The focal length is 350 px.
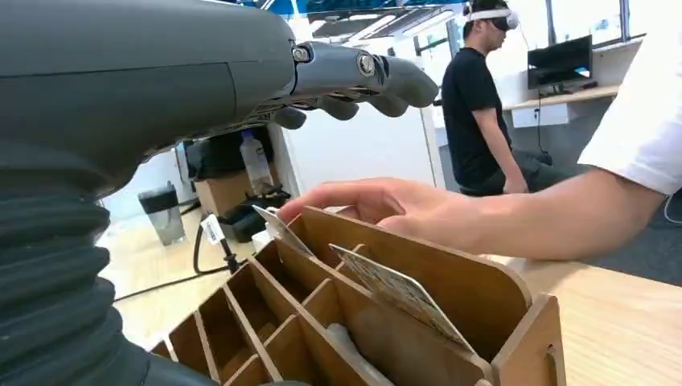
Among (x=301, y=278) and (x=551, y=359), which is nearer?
(x=551, y=359)

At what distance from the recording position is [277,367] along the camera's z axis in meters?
0.170

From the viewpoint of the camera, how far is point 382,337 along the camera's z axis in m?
0.151

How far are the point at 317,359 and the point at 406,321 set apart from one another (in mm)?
66

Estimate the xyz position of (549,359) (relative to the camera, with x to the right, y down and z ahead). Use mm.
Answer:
(65, 52, 108)

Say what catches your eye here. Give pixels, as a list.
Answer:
- card [398,297]

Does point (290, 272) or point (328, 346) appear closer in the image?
point (328, 346)

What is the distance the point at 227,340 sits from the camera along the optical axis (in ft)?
0.833

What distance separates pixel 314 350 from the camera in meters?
0.168

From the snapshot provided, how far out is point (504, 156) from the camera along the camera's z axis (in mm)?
1464

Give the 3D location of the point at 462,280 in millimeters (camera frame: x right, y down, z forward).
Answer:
(44, 33, 132)

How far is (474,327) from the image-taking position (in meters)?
0.134

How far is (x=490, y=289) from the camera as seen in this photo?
12.1 cm

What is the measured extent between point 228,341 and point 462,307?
190mm

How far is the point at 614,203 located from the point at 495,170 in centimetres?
132.9

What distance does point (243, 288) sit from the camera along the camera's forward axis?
0.857 ft

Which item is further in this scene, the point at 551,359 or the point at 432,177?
the point at 432,177

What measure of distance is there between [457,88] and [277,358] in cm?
158.7
